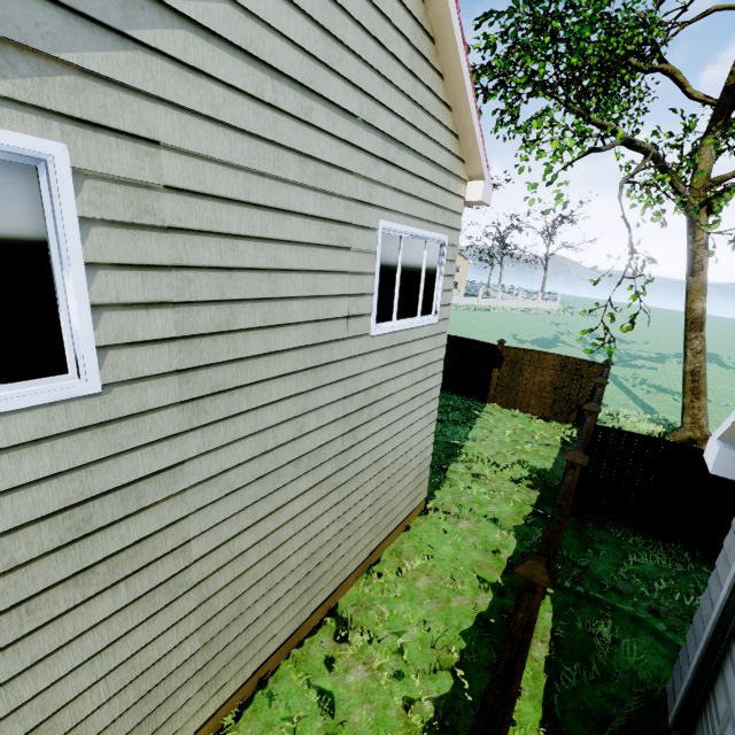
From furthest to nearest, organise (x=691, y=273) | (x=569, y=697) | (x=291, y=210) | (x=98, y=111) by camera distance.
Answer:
1. (x=691, y=273)
2. (x=569, y=697)
3. (x=291, y=210)
4. (x=98, y=111)

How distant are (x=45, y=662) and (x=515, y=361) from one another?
1363 centimetres

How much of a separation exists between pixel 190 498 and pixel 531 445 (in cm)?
998

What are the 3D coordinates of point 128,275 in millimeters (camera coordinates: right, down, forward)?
(-1523, -588, 2338)

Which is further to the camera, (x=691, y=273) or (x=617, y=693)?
(x=691, y=273)

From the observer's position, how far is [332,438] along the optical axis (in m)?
4.51

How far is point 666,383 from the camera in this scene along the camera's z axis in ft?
66.2

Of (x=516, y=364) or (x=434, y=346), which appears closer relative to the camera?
(x=434, y=346)

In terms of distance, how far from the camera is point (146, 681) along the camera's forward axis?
309 cm

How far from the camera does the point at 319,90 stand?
3227 millimetres

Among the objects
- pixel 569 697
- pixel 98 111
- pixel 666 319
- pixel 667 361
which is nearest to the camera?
pixel 98 111

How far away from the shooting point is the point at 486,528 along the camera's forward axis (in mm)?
7375

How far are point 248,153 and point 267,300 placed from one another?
3.74 ft

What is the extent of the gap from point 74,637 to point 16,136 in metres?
3.12

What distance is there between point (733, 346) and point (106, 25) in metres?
48.3

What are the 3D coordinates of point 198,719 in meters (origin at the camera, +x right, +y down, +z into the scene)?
(-1.70, 3.52, 3.68)

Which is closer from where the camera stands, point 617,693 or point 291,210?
point 291,210

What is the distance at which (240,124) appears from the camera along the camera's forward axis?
272cm

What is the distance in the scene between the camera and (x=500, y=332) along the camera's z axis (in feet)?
108

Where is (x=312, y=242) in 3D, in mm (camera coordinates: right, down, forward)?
(-528, -1206, 3557)

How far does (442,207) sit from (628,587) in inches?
276

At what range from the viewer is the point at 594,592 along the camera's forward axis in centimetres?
607

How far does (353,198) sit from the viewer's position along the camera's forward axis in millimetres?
3896
